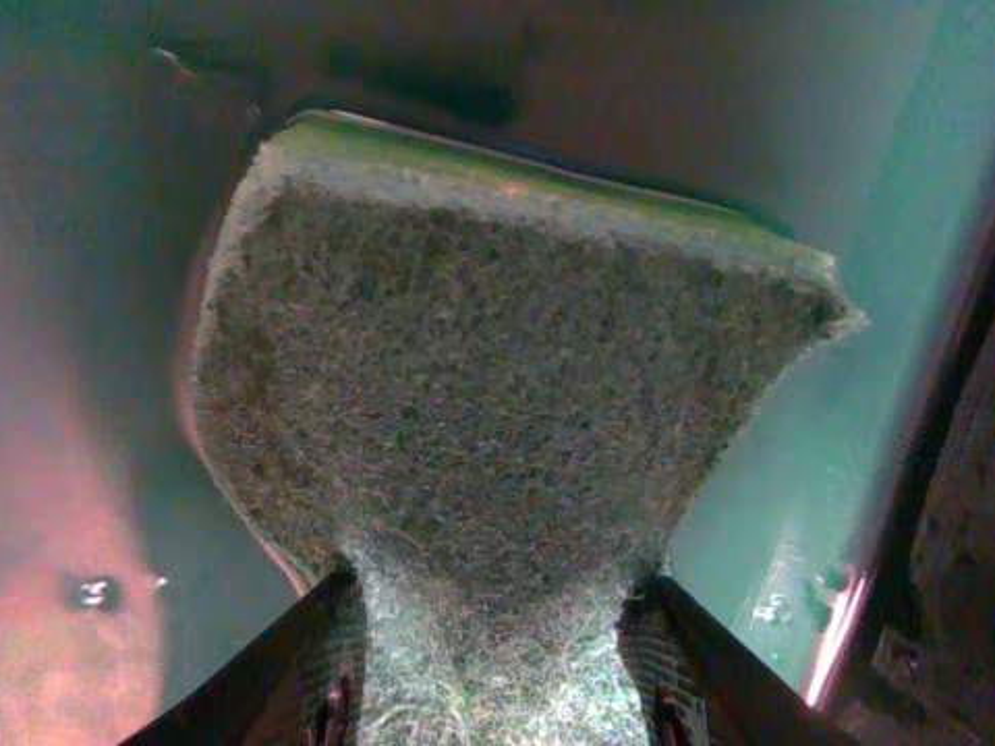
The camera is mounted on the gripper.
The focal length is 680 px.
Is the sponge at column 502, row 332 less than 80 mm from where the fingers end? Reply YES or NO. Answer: YES
